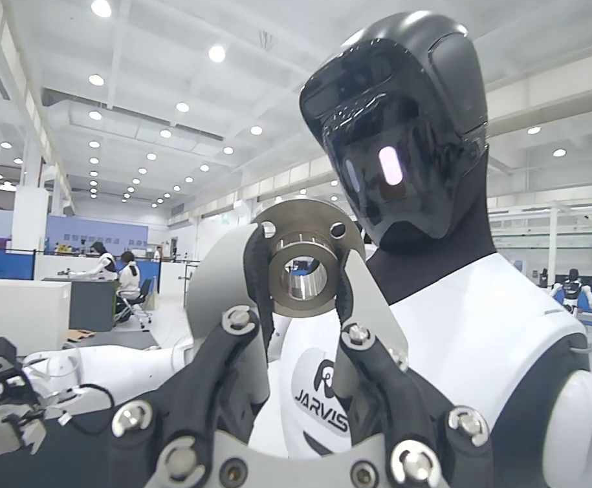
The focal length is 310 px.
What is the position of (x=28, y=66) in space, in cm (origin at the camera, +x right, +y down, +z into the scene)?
(-547.1, -365.3, 612.7)

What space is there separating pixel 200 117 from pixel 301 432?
8.393 meters

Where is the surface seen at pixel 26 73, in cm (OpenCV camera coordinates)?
(-560.6, -356.8, 623.6)

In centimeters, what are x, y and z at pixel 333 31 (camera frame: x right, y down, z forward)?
(64.6, -367.1, 539.2)

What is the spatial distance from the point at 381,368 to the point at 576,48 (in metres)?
7.451

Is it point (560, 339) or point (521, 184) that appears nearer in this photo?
point (560, 339)

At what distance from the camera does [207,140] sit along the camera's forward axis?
854.6cm

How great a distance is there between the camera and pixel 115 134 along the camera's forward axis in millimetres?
7755

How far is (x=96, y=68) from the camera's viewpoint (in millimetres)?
6285

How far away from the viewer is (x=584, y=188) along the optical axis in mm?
6783

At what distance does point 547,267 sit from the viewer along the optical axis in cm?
714.3

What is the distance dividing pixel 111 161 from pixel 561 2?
31.387 feet

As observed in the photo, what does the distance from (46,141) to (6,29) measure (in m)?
2.688

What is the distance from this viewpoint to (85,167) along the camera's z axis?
779.7cm

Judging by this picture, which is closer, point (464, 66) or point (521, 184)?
point (464, 66)

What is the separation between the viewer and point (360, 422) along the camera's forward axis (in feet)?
0.272

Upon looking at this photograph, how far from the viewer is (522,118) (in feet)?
18.827

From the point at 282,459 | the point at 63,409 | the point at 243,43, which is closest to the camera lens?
the point at 282,459

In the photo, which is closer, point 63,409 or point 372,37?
point 372,37

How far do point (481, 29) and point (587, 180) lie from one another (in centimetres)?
428.0

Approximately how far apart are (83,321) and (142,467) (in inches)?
159.48

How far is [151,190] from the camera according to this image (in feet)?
27.532

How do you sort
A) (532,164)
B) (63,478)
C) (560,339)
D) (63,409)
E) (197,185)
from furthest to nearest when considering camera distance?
(197,185)
(532,164)
(63,478)
(63,409)
(560,339)
